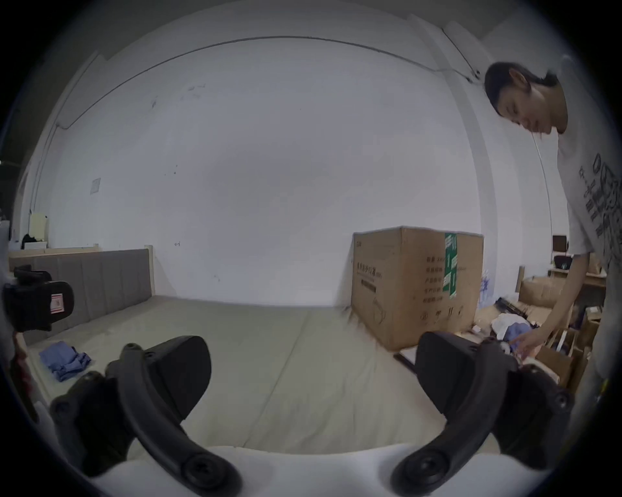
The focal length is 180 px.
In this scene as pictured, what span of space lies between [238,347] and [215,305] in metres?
0.552

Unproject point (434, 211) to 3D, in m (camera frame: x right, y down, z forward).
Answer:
(1.021, -0.310, 1.275)

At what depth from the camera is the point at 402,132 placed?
123.3 cm

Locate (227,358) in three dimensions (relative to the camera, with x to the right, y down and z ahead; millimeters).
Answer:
(-294, 388, 538)

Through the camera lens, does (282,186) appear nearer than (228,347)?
No

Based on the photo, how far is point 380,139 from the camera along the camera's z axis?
1.218 m

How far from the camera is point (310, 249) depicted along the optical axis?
1205mm

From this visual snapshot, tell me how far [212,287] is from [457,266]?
56.45 inches

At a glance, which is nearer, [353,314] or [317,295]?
[353,314]

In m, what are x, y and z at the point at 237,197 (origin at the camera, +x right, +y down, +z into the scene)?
(-0.495, -0.346, 1.150)

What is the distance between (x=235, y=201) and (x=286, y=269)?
0.576 m

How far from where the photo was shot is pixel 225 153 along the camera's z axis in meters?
1.128

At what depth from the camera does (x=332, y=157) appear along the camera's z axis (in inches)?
46.92

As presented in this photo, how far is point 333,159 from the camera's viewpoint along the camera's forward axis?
1.193 m

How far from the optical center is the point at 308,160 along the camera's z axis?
118.0 centimetres

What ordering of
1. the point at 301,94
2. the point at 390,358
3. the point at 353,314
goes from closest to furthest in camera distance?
the point at 390,358 < the point at 353,314 < the point at 301,94

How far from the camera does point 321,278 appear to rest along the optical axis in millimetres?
1217

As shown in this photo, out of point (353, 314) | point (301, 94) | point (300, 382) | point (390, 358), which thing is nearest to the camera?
point (300, 382)

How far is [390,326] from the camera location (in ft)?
2.131

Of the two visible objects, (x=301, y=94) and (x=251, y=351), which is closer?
(x=251, y=351)

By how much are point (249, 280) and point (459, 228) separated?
70.98 inches

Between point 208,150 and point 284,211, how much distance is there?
77.4 cm

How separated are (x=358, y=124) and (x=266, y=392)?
5.442 feet
